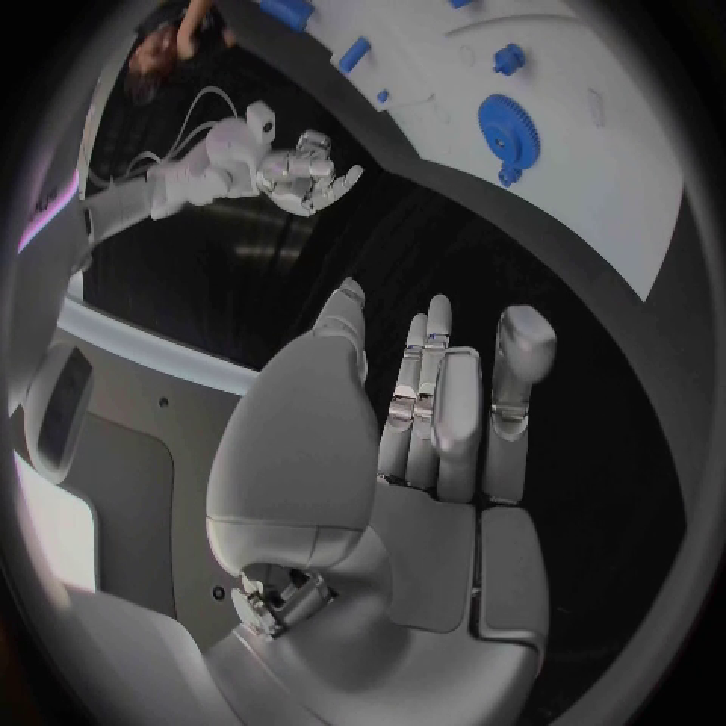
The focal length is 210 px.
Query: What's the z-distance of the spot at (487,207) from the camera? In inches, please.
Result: roughly 10.2 in
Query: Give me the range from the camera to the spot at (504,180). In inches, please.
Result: roughly 5.6 in
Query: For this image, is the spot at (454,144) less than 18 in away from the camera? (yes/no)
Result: yes
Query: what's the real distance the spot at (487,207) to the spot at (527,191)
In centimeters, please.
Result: roughly 12.7 cm
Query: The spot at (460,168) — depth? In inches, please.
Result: roughly 9.5 in
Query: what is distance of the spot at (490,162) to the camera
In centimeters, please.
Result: roughly 16.7 cm
